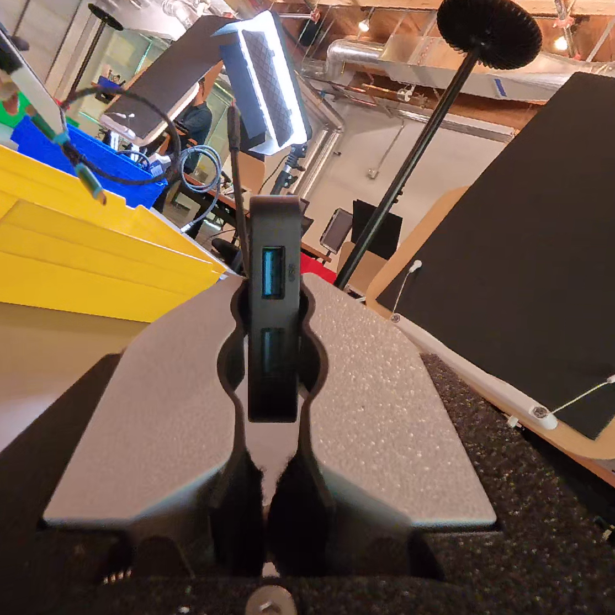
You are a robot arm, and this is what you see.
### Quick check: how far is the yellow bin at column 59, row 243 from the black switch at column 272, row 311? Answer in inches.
About 14.2 inches.

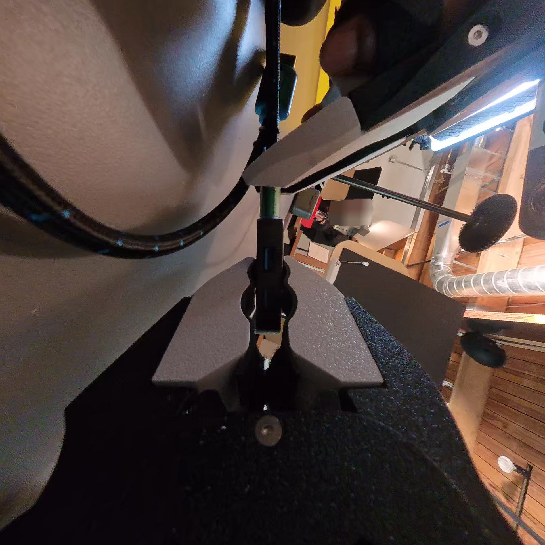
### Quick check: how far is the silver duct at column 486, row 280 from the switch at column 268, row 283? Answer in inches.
About 119.9 inches.

